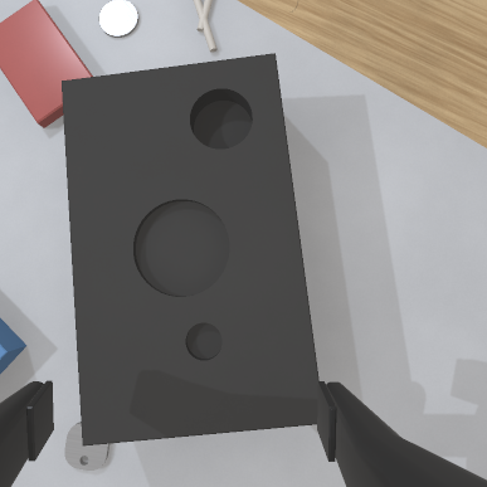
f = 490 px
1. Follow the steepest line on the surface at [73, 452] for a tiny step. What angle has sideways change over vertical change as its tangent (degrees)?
Around 89°
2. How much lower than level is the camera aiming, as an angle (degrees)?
Around 86°
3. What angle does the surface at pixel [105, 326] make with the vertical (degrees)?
Around 90°
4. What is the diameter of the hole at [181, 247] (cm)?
Around 4 cm
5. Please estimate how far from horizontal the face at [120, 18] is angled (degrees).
Around 0°
